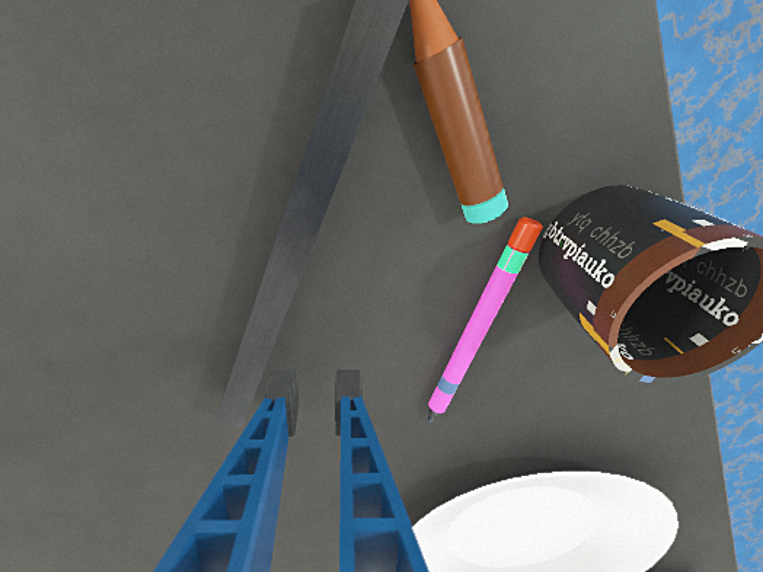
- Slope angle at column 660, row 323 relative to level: 89 degrees
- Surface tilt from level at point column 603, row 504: 21 degrees
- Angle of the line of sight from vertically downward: 29 degrees
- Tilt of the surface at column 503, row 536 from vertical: 90 degrees
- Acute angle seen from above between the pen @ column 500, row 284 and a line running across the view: 74 degrees
